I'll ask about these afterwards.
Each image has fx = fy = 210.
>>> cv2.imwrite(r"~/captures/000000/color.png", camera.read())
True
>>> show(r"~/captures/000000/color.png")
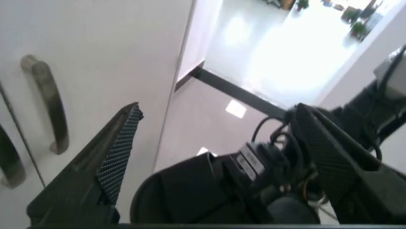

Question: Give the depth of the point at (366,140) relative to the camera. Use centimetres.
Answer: 27.3

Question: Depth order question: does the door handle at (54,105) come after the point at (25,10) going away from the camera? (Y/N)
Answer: Y.

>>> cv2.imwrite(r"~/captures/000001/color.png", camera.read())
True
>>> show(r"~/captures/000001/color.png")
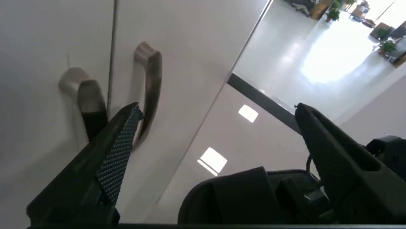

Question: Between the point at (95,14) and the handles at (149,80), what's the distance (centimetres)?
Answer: 3.9

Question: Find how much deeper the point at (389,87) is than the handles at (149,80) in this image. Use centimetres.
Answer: 87.7

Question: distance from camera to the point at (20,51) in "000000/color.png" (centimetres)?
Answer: 12.2

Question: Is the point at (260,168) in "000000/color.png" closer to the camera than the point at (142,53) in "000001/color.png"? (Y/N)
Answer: N.

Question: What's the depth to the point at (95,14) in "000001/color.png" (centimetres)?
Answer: 6.7

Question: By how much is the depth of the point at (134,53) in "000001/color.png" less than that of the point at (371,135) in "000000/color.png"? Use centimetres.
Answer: 17.4

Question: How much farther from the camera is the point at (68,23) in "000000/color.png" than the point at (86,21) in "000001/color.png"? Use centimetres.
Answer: 7.6

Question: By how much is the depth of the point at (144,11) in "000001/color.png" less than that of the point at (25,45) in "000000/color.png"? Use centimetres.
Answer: 3.7

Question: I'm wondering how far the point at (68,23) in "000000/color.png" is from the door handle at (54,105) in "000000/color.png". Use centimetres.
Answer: 5.8

